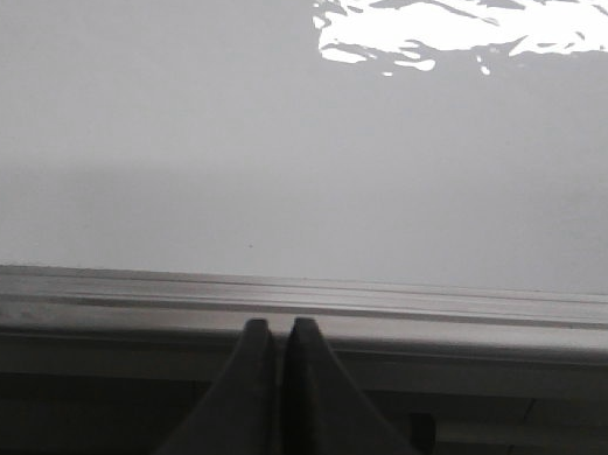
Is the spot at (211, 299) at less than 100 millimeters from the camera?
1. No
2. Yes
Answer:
1
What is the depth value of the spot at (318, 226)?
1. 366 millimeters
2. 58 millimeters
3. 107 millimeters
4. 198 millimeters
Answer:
4
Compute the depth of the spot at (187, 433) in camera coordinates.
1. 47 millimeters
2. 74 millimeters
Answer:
2
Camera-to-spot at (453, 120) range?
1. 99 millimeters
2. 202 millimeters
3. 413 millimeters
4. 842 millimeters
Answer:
2
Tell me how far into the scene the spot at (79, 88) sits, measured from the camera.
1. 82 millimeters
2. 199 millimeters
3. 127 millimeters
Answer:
2
